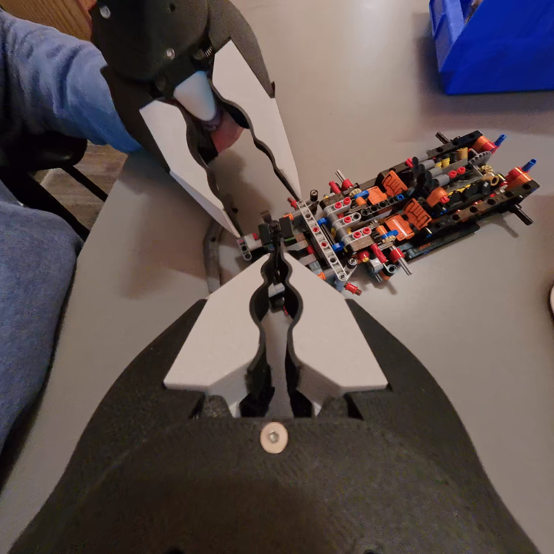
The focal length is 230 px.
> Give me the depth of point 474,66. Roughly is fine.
roughly 24 cm
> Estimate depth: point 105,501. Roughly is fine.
roughly 4 cm
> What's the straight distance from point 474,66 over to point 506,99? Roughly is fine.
roughly 6 cm
